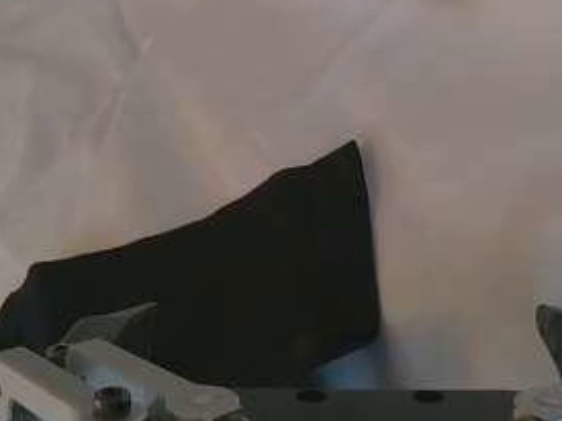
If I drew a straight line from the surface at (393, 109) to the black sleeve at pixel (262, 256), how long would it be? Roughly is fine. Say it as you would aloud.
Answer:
Eight centimetres
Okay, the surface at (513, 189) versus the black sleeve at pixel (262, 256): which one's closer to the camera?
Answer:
The surface at (513, 189)
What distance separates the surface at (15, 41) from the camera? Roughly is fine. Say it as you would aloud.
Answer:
Seventy centimetres
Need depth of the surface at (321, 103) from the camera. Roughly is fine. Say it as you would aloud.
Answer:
Thirty-five centimetres
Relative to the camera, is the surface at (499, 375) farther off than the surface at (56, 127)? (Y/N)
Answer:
N
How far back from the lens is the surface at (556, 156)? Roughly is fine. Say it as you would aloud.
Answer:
Twenty-five centimetres
